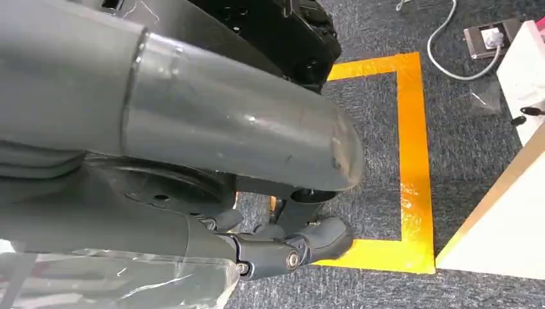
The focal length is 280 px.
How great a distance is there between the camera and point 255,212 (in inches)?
32.72

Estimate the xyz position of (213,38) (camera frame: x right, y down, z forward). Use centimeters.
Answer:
(-4.6, -9.1, 21.3)

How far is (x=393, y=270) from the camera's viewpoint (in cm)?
63.9

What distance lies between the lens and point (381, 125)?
0.818m

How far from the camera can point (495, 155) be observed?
0.668m

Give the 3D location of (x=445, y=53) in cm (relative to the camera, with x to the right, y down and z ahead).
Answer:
(54.3, -32.4, 86.8)

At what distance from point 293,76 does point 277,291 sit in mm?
555

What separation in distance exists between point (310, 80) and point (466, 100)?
0.593m

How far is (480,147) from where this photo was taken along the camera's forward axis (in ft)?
2.258

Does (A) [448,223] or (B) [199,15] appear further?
(A) [448,223]

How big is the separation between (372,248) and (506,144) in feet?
1.358

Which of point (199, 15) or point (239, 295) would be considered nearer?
point (199, 15)

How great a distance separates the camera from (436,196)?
672mm

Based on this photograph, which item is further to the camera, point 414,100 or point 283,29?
point 414,100

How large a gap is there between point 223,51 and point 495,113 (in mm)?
794

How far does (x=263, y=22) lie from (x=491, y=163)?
0.659 m

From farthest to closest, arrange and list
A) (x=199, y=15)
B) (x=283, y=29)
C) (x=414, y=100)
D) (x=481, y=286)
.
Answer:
(x=414, y=100) > (x=481, y=286) > (x=283, y=29) > (x=199, y=15)

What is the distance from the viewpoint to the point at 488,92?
75.1 cm

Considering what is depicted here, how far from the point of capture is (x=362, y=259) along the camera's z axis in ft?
2.210

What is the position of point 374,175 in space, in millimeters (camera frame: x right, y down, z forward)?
(276, 51, 754)

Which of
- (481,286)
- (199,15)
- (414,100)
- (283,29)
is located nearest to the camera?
(199,15)

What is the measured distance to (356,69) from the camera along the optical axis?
0.966m

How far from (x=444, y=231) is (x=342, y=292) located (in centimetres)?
27.4
